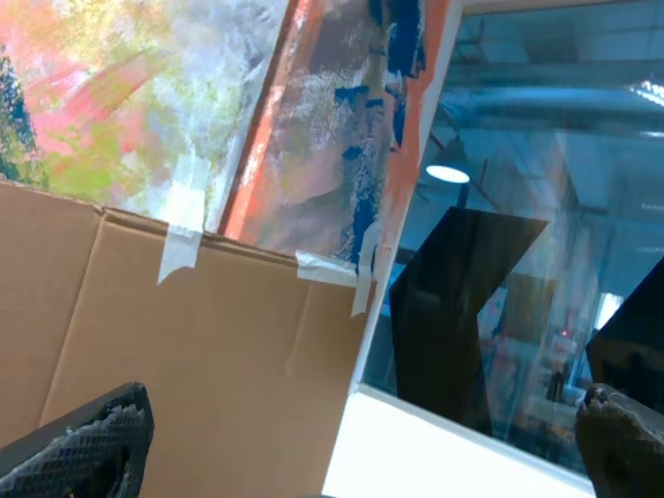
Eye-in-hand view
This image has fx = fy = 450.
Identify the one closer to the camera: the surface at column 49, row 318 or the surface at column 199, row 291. The surface at column 49, row 318
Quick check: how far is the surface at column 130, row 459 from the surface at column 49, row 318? 45.5cm
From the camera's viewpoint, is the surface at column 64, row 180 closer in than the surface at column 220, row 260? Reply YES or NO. YES
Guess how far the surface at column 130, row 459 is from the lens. 9.1cm
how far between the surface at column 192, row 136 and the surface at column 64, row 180 15.6cm
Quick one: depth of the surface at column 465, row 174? 91.6cm
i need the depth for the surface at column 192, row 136 56.6cm
